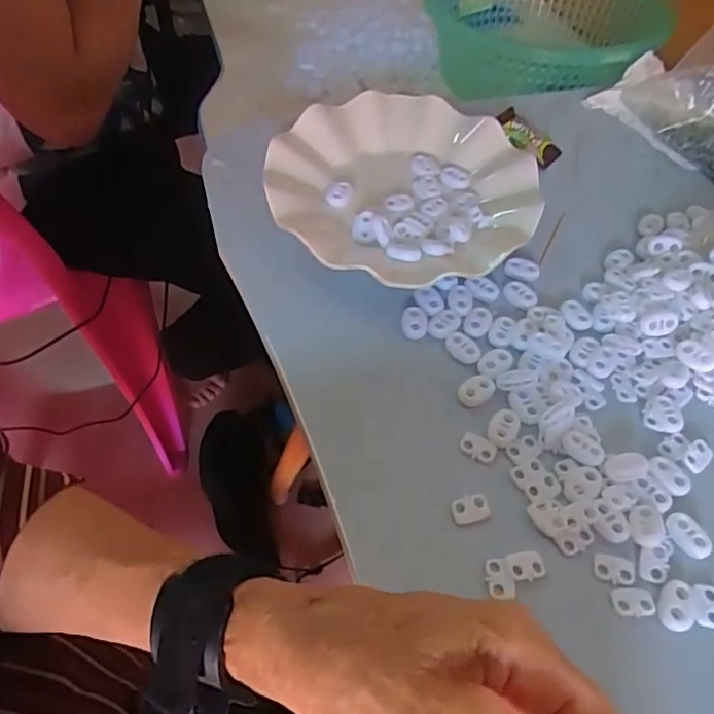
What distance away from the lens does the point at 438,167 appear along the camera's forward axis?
424 millimetres

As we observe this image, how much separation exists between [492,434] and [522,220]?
0.485 feet

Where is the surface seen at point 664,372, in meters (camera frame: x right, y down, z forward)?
(0.173, 0.009, 0.336)

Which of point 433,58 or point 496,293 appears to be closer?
point 496,293

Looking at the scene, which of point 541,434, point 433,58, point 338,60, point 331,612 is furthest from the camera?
point 338,60

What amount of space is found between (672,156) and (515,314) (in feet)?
0.71

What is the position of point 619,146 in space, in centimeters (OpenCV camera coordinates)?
(20.3, -16.2, 46.1)

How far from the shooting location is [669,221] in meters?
0.41

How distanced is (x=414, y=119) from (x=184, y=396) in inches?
33.12

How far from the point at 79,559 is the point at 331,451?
0.21 meters

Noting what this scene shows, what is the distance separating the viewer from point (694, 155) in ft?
1.49

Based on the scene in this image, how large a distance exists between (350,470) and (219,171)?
0.769 ft

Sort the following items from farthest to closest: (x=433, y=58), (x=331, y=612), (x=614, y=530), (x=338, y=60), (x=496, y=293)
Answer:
(x=338, y=60) → (x=433, y=58) → (x=496, y=293) → (x=614, y=530) → (x=331, y=612)

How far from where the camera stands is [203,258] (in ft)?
2.86

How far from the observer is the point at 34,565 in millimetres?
247

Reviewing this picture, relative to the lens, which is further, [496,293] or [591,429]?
[496,293]

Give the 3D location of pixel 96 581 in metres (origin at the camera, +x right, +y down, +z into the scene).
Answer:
(-0.103, 0.089, 0.237)

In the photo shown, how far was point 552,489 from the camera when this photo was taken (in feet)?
0.97

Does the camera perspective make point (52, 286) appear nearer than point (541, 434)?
No

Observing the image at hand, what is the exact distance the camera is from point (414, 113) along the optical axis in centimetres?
44.2

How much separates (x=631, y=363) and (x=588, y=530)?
10.8 cm

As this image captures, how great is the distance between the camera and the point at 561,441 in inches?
12.12

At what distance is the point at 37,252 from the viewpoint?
72.0 centimetres
